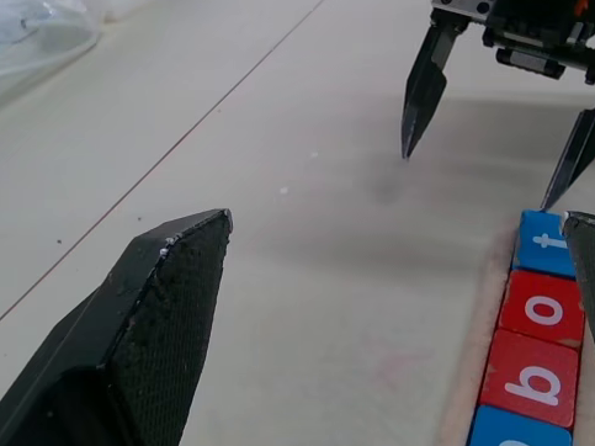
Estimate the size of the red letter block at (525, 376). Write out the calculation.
Physical size: about 3.1 cm
Endpoints: (488, 366), (576, 390)
Size in the image = sqrt((576 - 488)^2 + (390 - 366)^2) = 91 px
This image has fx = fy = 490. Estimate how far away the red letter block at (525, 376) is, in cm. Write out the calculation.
Depth = focal length * physical size / size in the image = 490 * 3.1 / 91 = 16.7 cm
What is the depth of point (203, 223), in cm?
8.8
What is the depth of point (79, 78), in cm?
43.1
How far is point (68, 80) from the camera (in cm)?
43.0
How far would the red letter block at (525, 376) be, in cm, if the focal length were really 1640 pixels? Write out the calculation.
Depth = focal length * physical size / size in the image = 1640 * 3.1 / 91 = 55.9 cm
